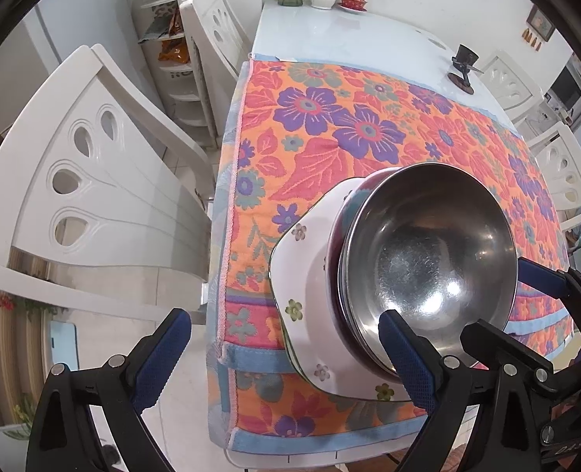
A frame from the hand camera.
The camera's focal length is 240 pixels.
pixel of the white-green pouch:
not in the image
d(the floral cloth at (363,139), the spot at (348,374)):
26.9 cm
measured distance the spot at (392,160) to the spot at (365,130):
5.7 cm
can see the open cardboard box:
no
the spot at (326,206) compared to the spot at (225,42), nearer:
the spot at (326,206)
